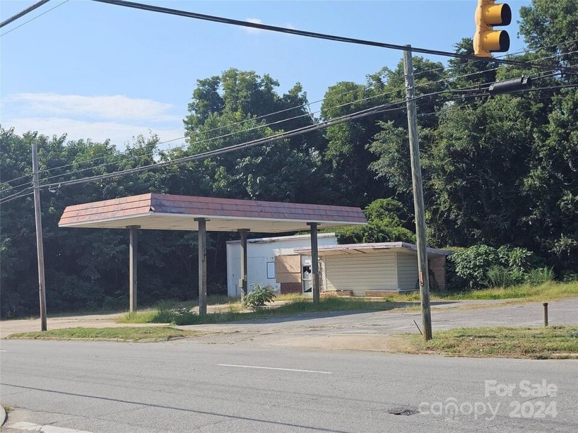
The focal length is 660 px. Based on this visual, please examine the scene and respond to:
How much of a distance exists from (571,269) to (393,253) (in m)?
11.5

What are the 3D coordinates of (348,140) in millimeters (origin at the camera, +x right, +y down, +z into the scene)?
(5026, -6462, 56469)

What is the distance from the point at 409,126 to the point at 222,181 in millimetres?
35288

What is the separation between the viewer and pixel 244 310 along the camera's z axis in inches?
1242

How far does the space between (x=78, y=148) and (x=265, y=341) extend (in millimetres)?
33417

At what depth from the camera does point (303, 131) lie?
19.8 meters

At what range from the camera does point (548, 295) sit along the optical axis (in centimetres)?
3219

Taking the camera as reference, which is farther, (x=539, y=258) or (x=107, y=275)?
(x=107, y=275)

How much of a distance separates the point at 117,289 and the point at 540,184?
97.6 ft

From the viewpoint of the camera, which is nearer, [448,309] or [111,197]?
[448,309]

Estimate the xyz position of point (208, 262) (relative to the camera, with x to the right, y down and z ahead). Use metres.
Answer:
(-6.59, 3.82, 54.50)

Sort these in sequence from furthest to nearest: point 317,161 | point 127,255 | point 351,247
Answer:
point 317,161, point 127,255, point 351,247

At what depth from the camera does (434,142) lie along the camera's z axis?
154 feet

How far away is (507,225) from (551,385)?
33.3 m

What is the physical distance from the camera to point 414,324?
2197cm

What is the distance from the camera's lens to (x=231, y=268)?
1817 inches

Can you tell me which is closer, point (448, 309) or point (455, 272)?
point (448, 309)

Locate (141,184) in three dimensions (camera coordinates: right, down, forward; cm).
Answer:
(-1095, -238, 4916)

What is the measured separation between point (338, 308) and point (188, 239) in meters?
20.4

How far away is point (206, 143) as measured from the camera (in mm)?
53531

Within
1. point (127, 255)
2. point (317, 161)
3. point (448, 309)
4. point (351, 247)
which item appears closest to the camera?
point (448, 309)

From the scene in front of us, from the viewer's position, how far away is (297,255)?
42562 millimetres

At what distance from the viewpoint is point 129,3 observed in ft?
32.1
